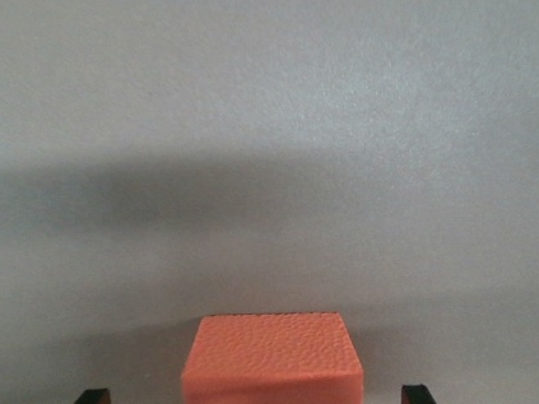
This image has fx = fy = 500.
The small matte orange foam cube is at a depth of 5.9 inches.
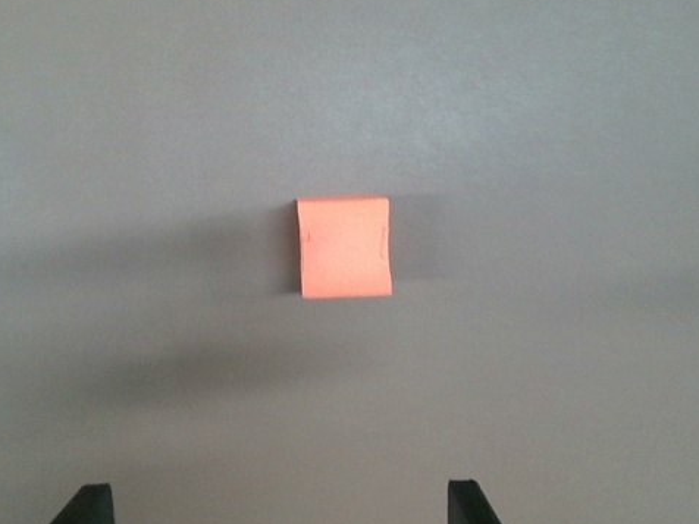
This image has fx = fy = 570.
The small matte orange foam cube is at a depth of 15.0 inches.
